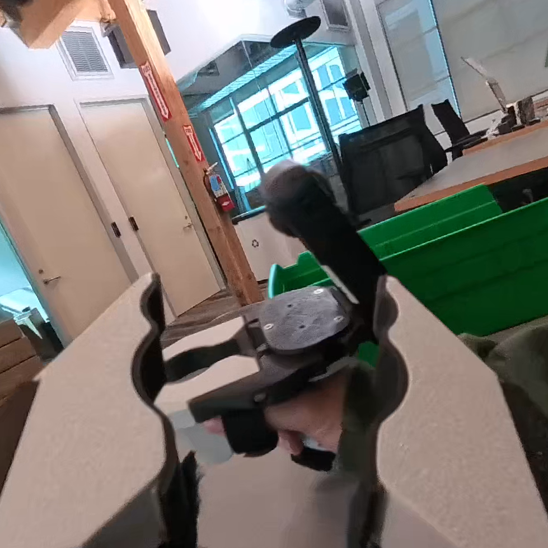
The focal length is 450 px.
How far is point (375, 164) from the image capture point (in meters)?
2.200

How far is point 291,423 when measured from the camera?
23.6 centimetres

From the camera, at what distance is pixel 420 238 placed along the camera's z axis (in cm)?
58.1

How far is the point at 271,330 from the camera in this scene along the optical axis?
0.254 meters

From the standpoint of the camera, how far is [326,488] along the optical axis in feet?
0.918

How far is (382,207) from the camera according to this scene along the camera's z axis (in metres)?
2.303

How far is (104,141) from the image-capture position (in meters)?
4.860

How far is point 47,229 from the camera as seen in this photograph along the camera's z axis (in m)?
4.191

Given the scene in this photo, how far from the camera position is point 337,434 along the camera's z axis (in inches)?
9.36
